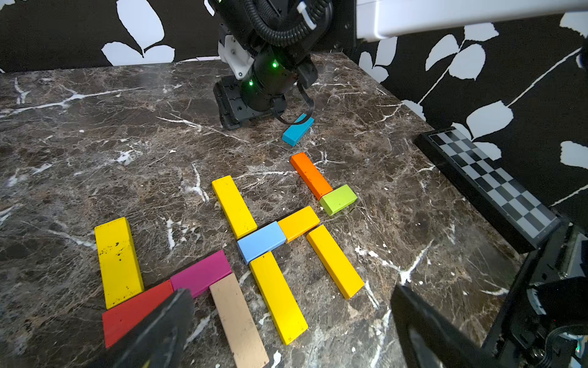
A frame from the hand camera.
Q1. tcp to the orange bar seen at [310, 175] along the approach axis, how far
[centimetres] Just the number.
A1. 25.9

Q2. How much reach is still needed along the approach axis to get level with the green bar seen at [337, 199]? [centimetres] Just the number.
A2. 22.7

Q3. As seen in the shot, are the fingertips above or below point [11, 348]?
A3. above

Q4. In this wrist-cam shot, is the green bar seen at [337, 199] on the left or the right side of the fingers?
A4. right

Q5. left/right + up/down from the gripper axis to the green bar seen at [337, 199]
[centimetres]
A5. right by 8.1; down by 9.5

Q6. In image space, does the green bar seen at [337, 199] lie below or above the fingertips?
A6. above

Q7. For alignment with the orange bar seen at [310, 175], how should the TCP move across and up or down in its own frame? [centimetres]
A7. right by 3.7; down by 7.0

